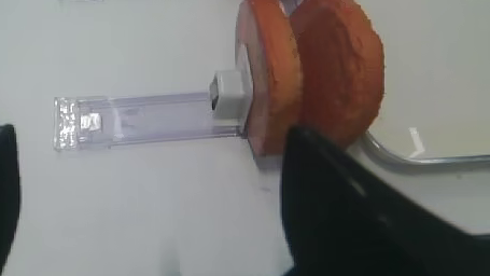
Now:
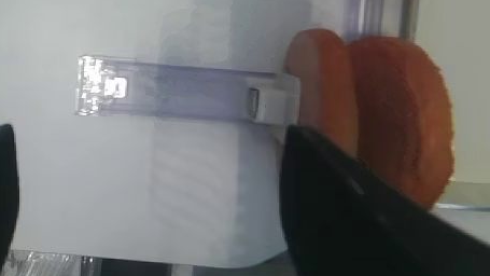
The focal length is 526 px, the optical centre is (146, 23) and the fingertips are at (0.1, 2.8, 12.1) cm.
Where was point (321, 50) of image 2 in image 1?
[257, 10]
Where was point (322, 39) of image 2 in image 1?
[257, 3]
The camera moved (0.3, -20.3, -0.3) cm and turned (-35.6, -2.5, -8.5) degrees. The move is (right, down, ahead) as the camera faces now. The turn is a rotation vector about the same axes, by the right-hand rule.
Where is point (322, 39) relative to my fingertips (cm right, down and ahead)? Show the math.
In image 1: (257, 3)
Lens distortion: small
With the camera's turn undone = (257, 3) rotated by (35.6, 2.5, 8.5) degrees = (345, -359)
Disparity in y = -359 - 39 = -398 px
Pixels from centre = -359 - 23 = -382 px
Depth = (focal length × move down - pixels from centre × move ahead) / disparity = (526 × (-20.3) - (-382) × (-0.3)) / (-398) = (-10677.8 - 114.6) / (-398) = -10792.4 / (-398) = 27.1 cm
Right of the camera = (x - centre x) × depth / focal length = (322 - 146) × 27.1 / 526 = 9.1 cm
Down from the camera = (y - centre y) × depth / focal length = (39 - 23) × 27.1 / 526 = 0.8 cm
From the fingertips = (right, down, depth) - fingertips = (9.1, 0.8, 27.1) - (0.1, 2.8, 12.1) = (9.0, -2.0, 15.0) cm
Between the fingers? no
